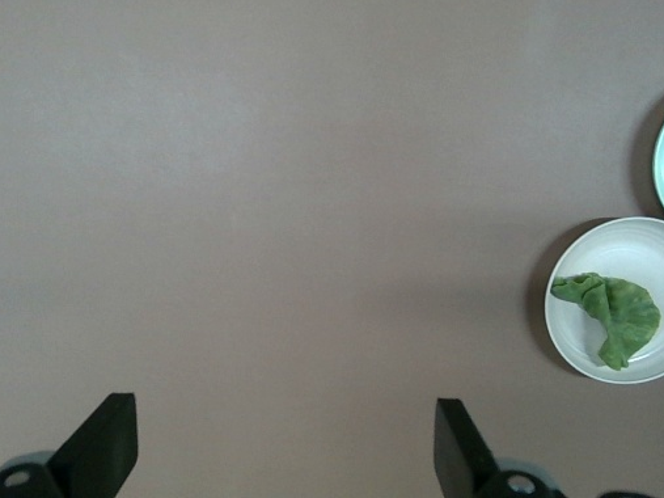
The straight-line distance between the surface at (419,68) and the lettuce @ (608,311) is 35 cm.
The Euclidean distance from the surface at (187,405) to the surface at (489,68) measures 54 cm.
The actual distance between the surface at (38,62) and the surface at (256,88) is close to 26 cm.
